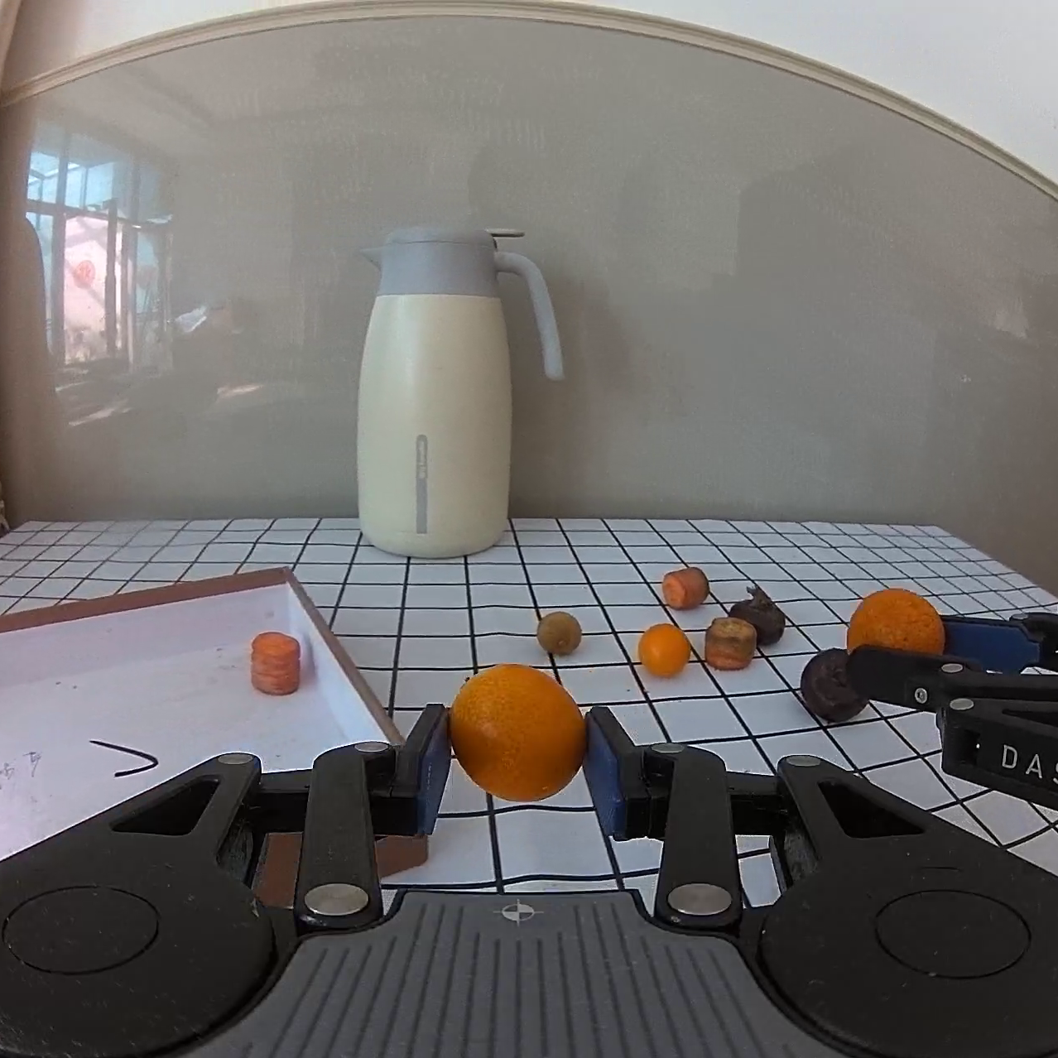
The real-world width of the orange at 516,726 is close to 3.4 centimetres.
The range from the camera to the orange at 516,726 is 13.7 centimetres.
